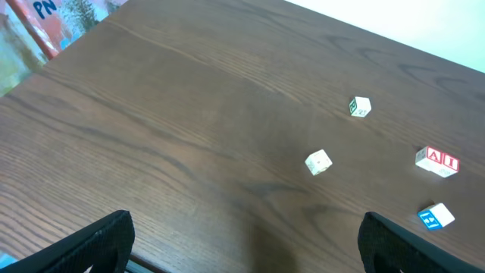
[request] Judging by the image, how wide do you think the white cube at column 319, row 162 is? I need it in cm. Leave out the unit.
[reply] 4.0
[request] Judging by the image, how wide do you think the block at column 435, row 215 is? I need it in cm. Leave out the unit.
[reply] 4.1
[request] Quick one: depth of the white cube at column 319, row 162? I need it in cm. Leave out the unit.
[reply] 42.6
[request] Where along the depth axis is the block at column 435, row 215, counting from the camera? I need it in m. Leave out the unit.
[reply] 0.396
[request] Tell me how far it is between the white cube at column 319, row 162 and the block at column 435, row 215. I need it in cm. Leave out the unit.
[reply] 20.2
